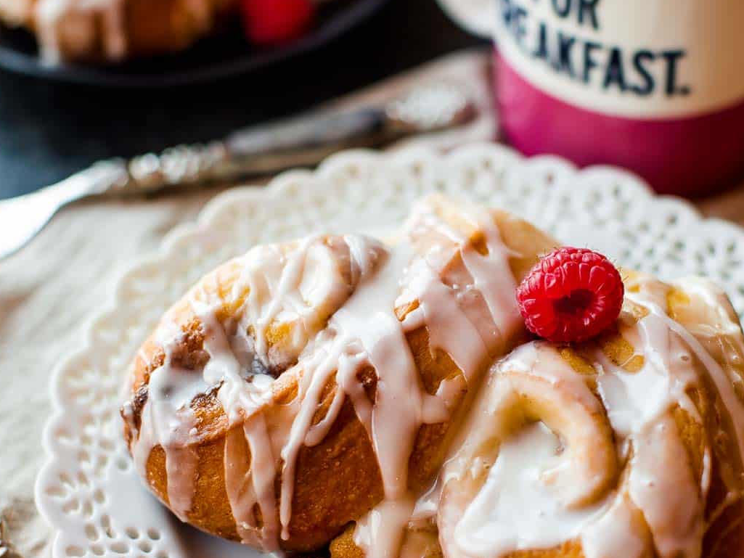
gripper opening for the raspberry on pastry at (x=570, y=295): 2.1 centimeters
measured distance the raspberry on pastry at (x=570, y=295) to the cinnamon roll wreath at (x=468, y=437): 3.5 centimeters
